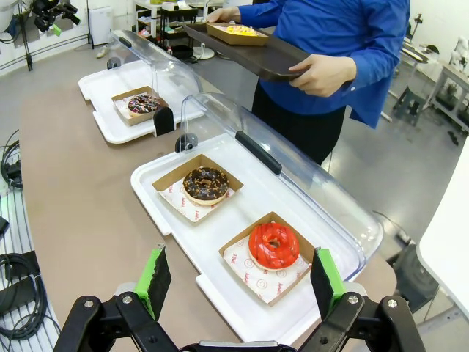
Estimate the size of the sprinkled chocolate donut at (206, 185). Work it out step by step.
True size ~ 9.4 cm
Edges: (183, 183), (228, 188)
Apparent size = sqrt((228 - 183)**2 + (188 - 183)**2) = 45 px
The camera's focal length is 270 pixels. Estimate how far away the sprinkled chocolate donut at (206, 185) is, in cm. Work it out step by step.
Depth = focal length * true size / apparent size = 270 * 9.4 / 45 = 56.4 cm
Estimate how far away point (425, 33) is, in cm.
336.0
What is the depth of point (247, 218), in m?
0.52
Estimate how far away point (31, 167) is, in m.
0.55
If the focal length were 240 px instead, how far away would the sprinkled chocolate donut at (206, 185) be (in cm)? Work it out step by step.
Depth = focal length * true size / apparent size = 240 * 9.4 / 45 = 50.1 cm
